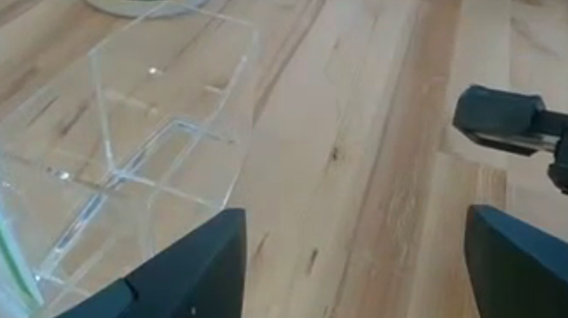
> From the camera's point of view, is the surface at x=143, y=217 or the toothbrushing station at pixel x=162, y=129 farther away?
the toothbrushing station at pixel x=162, y=129
> What distance separates the surface at x=463, y=40 from the camera? A rough figure will do.
approx. 0.44 m
> Of the surface at x=30, y=205 and the surface at x=522, y=19, is the latter farther from the camera? (Y/N)
Y
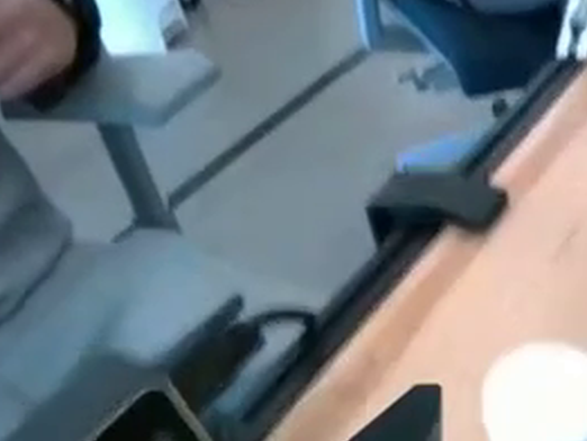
> From the camera's point of view, is the surface at x=235, y=129 or the surface at x=205, y=5 farther away?
the surface at x=205, y=5
> What distance separates the surface at x=345, y=34 from the camera? A rough figure will do.
approx. 2.72 m
> Of the surface at x=475, y=226 and the surface at x=21, y=257, is the latter farther from the camera? (Y/N)
Y
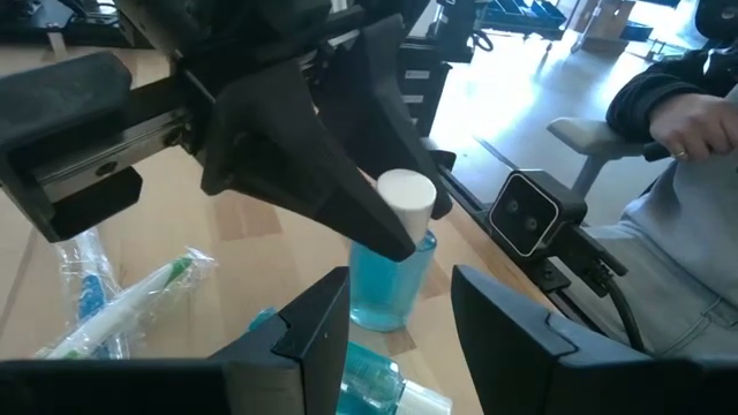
> From the camera's point of view, is the bottle at pixel x=392, y=271 or the surface at x=87, y=99 farther away?
the bottle at pixel x=392, y=271
> What distance separates the seated person at pixel x=680, y=197 from the camera? A rough figure will do.
approx. 0.58 m
> Of the surface at x=474, y=321 and the surface at x=468, y=30, is the latter farther from the camera? (Y/N)
Y
